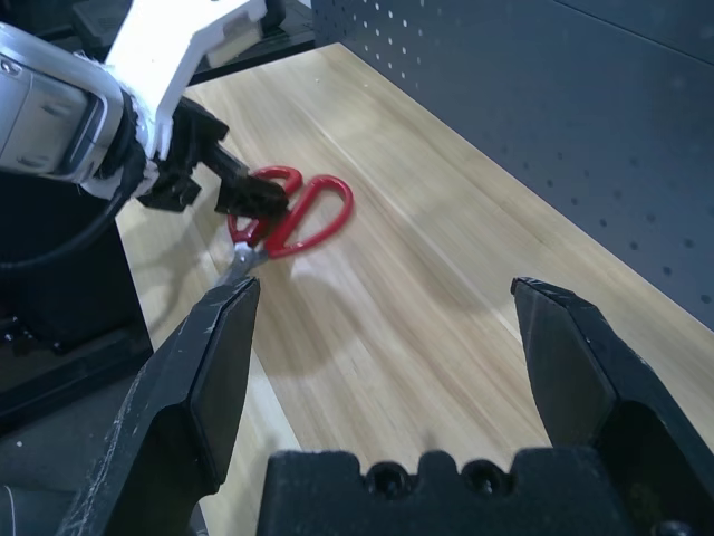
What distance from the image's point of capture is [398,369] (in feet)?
0.797

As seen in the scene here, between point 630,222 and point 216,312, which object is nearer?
point 216,312

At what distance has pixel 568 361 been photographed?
0.304 feet

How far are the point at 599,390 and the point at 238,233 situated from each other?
0.268 metres

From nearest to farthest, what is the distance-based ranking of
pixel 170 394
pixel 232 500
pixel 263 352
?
pixel 170 394
pixel 232 500
pixel 263 352

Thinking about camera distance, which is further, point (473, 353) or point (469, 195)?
point (469, 195)

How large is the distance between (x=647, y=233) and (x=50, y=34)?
971 mm

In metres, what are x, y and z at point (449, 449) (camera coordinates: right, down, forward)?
(0.046, 0.089, 0.213)

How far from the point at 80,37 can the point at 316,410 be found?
0.808 metres

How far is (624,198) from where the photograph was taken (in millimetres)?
265

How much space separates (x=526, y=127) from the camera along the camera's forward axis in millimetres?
311

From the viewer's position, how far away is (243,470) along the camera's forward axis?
0.696 feet

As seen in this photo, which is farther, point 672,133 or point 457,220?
point 457,220

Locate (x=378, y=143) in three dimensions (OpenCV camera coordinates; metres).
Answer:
(0.022, -0.105, 0.380)

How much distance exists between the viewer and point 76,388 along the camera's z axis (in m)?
0.818

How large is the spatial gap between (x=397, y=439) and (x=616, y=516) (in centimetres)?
17.5

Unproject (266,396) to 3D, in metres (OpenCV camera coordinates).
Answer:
(-0.047, 0.070, 0.236)

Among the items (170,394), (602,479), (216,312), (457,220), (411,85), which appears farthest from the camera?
(411,85)

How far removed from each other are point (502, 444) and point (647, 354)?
0.327ft

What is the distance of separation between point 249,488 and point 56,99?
0.638ft

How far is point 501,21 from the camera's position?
292 millimetres

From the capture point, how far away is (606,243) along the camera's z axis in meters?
0.288

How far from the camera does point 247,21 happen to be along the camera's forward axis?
218mm
